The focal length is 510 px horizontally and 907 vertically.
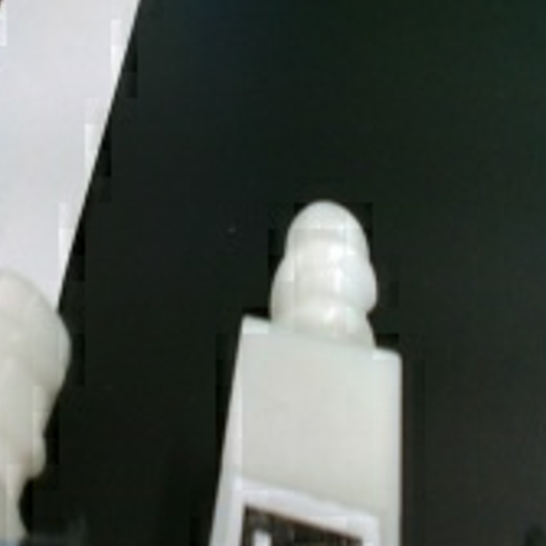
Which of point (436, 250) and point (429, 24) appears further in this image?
point (429, 24)

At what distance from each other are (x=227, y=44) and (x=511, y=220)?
98 millimetres

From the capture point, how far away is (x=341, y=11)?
19.0 centimetres

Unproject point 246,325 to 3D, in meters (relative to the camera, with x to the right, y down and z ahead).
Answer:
(-0.005, 0.006, 0.097)

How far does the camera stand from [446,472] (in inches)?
4.77

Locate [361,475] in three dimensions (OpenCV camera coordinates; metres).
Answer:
(0.015, 0.019, 0.087)

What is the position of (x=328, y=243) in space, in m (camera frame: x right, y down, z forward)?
(0.012, -0.004, 0.112)

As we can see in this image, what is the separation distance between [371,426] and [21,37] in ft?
0.497

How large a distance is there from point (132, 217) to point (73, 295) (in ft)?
0.069

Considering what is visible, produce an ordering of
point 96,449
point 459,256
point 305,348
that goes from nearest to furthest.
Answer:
point 305,348
point 96,449
point 459,256

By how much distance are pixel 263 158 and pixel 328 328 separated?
65mm

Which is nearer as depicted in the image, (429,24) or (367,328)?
(367,328)

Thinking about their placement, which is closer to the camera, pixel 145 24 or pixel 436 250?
pixel 436 250

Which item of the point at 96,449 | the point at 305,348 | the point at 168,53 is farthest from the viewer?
the point at 168,53

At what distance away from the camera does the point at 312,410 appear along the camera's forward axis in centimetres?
9.1

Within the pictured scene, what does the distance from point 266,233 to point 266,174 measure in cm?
1.4

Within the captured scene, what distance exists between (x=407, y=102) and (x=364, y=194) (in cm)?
3.0

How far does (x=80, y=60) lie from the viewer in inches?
6.96

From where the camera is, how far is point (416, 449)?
12.3 centimetres

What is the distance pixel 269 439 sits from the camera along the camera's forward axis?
89mm

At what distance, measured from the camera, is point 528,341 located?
0.445 feet

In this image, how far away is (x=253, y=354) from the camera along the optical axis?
0.312ft

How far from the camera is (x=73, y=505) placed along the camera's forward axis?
0.383ft
